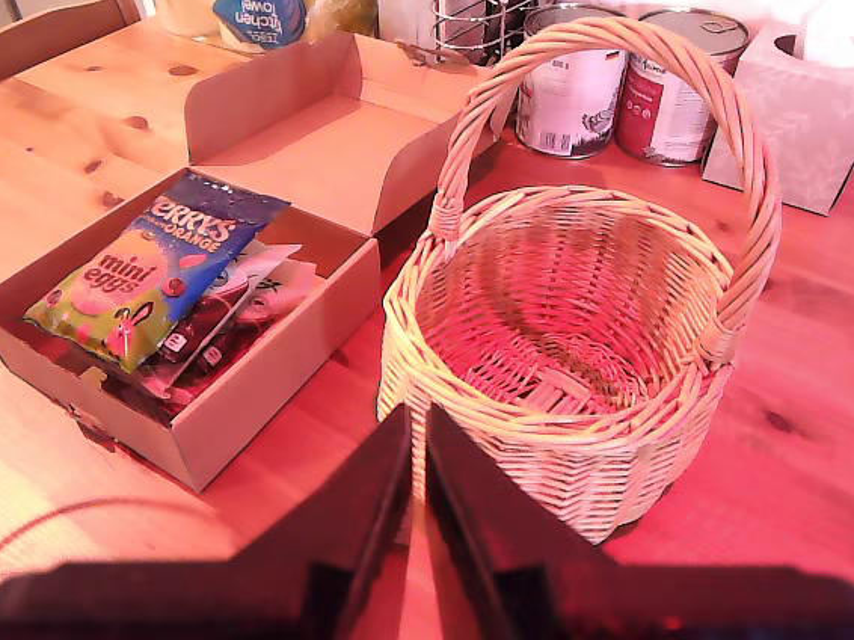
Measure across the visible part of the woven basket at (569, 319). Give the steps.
Real span ≈ 17.2 cm
Edges: (431, 218), (736, 344)
Span in the image = sqrt((736 - 431)^2 + (344 - 218)^2) = 330 px
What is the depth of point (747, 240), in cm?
28.2
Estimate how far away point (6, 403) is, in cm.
47.2
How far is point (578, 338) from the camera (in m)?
0.482
